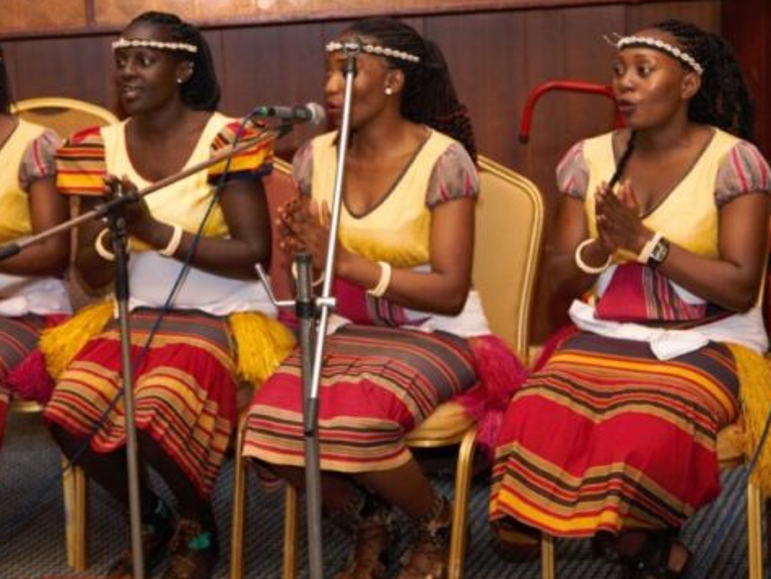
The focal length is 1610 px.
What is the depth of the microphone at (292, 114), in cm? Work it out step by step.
Edge pixels: (251, 113), (325, 116)
True span across the view ~ 12.8 cm
Span in pixels = sqrt((325 - 251)**2 + (116 - 113)**2) = 74 px
Distance from the camera = focal length * true span / span in pixels = 1610 * 12.8 / 74 = 278.5 cm
